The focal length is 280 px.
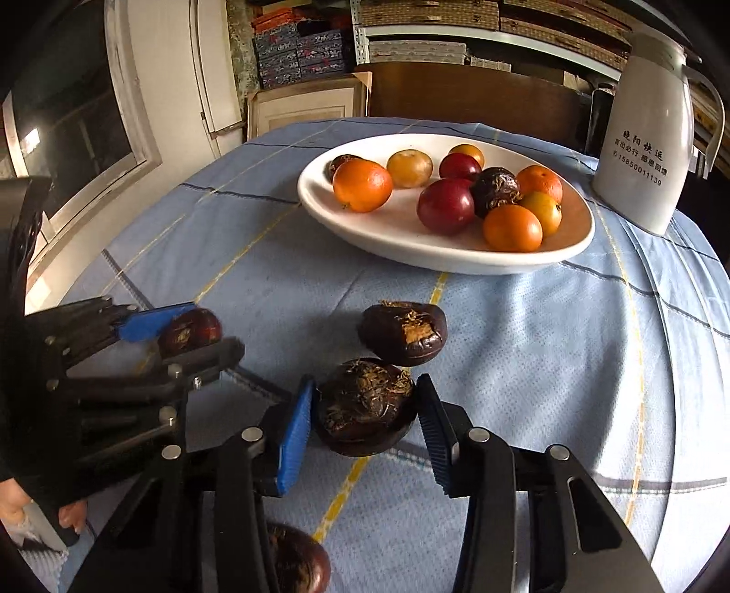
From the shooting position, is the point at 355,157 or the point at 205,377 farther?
the point at 355,157

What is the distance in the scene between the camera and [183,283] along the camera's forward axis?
196mm

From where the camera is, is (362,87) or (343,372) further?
(362,87)

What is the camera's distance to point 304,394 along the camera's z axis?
3.98 inches

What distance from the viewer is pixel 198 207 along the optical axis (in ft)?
0.95

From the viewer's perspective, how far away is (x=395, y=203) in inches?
8.85

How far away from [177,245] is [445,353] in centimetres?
27.1

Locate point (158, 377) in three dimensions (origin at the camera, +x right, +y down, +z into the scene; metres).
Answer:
(-0.088, 0.028, 0.091)

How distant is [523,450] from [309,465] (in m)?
0.09

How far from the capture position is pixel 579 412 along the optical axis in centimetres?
10.8

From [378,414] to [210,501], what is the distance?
95 millimetres

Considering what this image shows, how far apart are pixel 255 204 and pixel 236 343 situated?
0.19 metres

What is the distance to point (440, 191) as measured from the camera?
0.549ft

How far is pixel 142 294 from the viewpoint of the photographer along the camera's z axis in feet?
0.64

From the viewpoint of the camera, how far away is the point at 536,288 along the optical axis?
0.17 metres

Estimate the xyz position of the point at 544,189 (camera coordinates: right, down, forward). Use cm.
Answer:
(14.8, -10.2, 18.5)

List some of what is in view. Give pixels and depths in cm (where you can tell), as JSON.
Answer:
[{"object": "dark water chestnut", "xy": [365, 406]}, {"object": "white thermos jug", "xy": [648, 151]}, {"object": "white oval plate", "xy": [393, 242], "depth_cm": 14.0}]

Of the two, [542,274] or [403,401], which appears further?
[542,274]
